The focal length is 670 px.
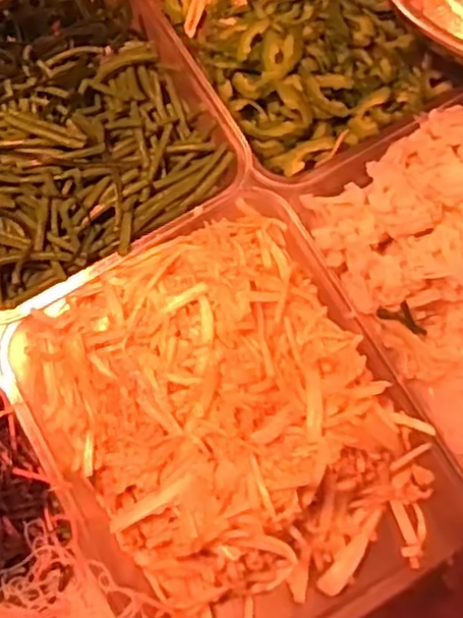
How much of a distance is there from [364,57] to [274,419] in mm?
337

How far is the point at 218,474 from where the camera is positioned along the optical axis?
48.5 cm

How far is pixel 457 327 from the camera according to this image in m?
0.537

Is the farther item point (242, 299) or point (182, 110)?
point (182, 110)

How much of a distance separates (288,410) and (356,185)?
7.58 inches

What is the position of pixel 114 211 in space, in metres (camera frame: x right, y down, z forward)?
(-0.095, -0.080, 0.530)

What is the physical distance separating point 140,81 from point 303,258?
204 mm

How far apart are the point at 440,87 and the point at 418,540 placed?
0.367 meters

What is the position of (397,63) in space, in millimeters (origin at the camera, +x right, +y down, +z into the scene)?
(149, -222, 598)

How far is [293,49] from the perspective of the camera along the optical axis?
0.541 meters

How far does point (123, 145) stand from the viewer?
0.544m

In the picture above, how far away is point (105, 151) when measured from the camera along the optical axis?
531 millimetres

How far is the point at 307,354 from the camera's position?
0.523m

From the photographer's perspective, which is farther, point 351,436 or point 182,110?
point 182,110

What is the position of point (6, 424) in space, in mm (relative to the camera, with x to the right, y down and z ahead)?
(-172, 87, 506)

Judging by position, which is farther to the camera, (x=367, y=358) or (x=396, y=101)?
(x=396, y=101)

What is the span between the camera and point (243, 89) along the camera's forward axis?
1.824 ft

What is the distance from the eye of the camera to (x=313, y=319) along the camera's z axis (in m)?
0.531

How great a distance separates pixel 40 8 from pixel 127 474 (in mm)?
394

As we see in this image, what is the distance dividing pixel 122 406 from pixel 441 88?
0.376 metres

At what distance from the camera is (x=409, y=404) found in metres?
0.521
